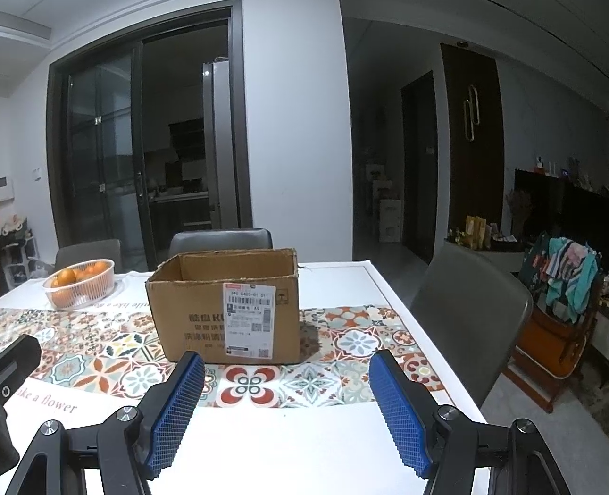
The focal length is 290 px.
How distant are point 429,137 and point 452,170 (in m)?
0.644

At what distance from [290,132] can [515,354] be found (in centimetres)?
178.6

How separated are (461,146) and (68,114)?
10.726 feet

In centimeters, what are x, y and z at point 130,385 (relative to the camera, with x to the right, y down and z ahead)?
(-27.7, 21.4, 36.4)

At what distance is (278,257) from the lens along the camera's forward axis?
0.530m

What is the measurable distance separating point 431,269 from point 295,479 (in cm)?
57.7

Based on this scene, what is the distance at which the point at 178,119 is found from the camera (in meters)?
3.323

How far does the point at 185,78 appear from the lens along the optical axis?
273.9 centimetres

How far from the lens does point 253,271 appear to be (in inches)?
21.06

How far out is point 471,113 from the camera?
2131 mm

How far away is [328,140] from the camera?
1.574 m

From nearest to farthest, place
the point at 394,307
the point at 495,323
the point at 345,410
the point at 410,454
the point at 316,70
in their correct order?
the point at 410,454 → the point at 345,410 → the point at 495,323 → the point at 394,307 → the point at 316,70

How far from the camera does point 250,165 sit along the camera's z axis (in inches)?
62.84

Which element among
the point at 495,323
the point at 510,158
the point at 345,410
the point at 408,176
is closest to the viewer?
the point at 345,410

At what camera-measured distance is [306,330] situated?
1.756 feet

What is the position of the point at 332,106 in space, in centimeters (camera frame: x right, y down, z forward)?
(16.9, -80.5, 152.2)

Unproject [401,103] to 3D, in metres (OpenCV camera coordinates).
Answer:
(1.239, -1.853, 3.241)

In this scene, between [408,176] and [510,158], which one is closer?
[510,158]

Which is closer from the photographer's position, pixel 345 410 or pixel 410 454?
pixel 410 454

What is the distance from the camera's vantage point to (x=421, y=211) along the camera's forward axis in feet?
10.397

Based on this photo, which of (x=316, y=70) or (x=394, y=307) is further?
(x=316, y=70)

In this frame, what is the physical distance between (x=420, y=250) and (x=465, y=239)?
38.63 inches

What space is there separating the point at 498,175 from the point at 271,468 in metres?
3.029
